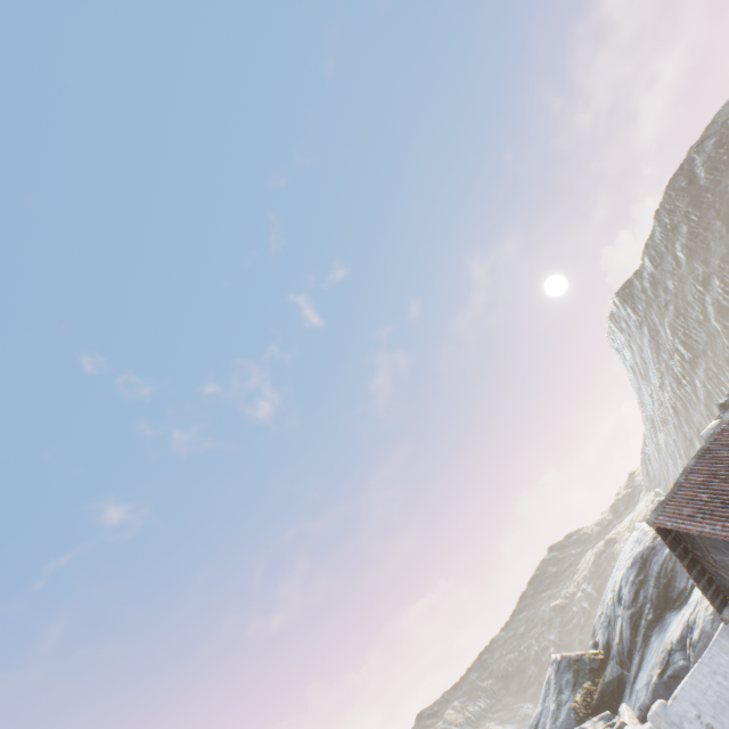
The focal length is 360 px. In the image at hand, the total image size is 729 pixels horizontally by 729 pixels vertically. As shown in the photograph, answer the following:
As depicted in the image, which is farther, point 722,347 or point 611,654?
point 722,347

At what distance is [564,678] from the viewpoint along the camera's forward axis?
24.7 metres

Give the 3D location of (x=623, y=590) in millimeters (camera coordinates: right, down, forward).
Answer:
(18718, 16332, 26328)

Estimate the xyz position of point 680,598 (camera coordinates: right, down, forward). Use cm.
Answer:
(1911, 1415, 2203)

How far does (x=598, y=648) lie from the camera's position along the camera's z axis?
28.5 meters

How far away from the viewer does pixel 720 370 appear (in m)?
77.2

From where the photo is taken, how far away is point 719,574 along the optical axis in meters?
12.4

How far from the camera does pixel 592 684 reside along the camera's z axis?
24.3m

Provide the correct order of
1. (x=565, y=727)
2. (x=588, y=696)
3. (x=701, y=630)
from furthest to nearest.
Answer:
(x=588, y=696) > (x=565, y=727) > (x=701, y=630)

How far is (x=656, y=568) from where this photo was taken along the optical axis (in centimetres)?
2431

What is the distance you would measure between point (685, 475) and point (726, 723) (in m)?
7.51

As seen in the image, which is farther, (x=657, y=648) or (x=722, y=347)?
(x=722, y=347)

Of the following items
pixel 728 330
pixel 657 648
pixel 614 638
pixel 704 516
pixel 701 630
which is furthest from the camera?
pixel 728 330

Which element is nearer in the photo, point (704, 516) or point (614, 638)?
point (704, 516)

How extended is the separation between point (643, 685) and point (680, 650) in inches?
137

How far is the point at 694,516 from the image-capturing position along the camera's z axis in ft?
38.5

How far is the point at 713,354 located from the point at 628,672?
84.7 meters

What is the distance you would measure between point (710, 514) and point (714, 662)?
18.3ft

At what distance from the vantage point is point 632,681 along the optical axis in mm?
21766

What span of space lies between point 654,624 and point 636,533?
789cm

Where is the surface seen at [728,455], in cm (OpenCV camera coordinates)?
(1295, 322, 1297)

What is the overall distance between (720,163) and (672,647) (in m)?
103

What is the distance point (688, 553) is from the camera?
12773 millimetres
